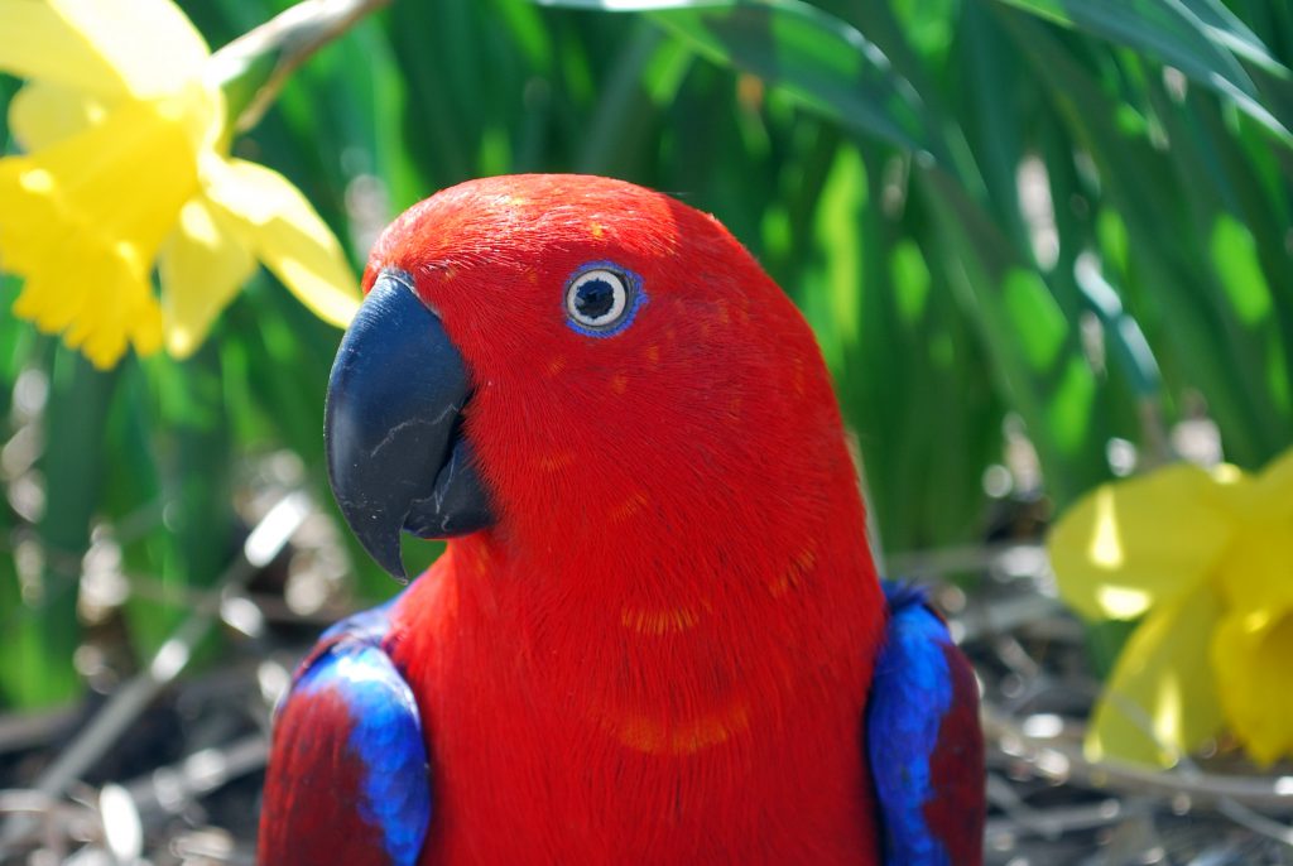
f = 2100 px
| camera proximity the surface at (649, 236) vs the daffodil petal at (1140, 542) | the surface at (649, 236) |
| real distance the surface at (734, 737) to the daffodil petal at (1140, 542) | 9 centimetres |
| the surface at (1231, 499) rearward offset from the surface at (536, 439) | 7 centimetres |
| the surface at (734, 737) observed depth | 28 centimetres |
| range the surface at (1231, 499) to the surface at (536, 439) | 13 centimetres |
